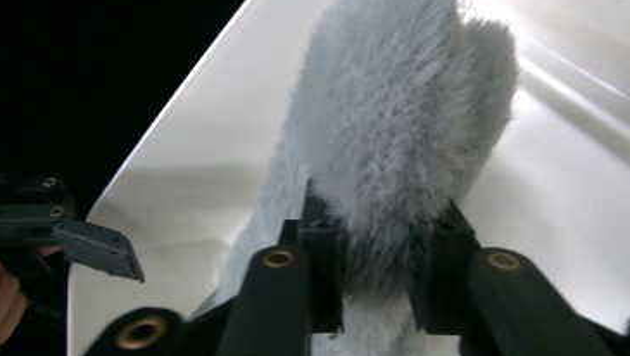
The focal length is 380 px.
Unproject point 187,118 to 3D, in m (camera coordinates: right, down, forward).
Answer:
(-0.068, -0.032, 0.204)

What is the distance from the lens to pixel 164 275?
0.251 metres

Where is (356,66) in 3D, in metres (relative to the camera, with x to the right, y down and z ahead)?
(0.009, -0.025, 0.082)

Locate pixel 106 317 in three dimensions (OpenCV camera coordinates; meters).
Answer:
(-0.118, 0.079, 0.219)

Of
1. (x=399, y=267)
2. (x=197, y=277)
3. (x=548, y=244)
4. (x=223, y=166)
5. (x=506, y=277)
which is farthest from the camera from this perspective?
(x=197, y=277)

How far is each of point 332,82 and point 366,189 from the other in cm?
2.7

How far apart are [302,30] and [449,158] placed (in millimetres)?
137

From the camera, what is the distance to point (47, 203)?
19.4 centimetres

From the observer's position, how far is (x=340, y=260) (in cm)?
7.6

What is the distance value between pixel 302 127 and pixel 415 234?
3.9cm

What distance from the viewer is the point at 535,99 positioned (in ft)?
0.570

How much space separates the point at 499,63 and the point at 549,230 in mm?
99

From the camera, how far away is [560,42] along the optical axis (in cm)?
16.4

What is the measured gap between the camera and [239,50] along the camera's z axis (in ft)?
0.619

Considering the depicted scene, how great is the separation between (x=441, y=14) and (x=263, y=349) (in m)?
0.072

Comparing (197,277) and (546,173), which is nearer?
(546,173)

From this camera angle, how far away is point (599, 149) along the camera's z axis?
15.2 centimetres

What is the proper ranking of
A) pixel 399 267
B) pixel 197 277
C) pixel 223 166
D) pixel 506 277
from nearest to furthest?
pixel 506 277, pixel 399 267, pixel 223 166, pixel 197 277

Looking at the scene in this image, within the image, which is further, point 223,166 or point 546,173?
point 223,166

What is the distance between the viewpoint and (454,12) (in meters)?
0.079

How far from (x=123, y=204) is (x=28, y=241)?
0.049 meters

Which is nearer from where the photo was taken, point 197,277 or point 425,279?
point 425,279

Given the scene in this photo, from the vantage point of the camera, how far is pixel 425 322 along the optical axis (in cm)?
7.6
